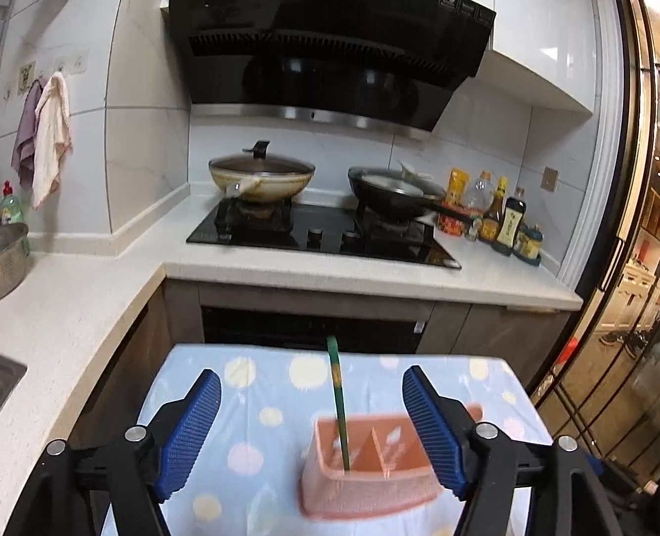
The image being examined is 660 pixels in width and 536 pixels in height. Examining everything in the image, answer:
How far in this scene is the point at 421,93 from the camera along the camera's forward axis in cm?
88.7

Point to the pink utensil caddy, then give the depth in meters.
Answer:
[364, 482], 0.208 meters

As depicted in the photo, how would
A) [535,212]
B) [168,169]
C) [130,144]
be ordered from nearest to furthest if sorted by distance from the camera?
[130,144], [168,169], [535,212]

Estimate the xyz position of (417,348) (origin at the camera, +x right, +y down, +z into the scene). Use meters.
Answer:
(0.254, 0.226, 0.830)

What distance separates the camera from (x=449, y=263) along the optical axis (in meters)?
0.834

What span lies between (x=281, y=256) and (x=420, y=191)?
0.450 meters

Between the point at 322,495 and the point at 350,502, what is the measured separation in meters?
0.037

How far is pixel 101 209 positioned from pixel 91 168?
103 millimetres

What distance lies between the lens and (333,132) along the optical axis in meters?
1.077

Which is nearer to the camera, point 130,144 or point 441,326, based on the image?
point 130,144

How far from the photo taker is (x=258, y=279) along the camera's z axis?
2.166 ft

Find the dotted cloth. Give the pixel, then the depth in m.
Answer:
(230, 461), 0.310 m

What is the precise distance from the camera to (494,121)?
108.9 cm

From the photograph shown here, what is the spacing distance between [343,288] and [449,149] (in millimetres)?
849

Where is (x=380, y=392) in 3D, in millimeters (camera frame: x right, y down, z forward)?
(84, 198, 458)

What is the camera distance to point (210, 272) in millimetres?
640

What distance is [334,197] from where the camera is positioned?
1.177 meters

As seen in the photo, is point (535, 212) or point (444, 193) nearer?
point (444, 193)

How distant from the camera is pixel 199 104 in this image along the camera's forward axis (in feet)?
2.988
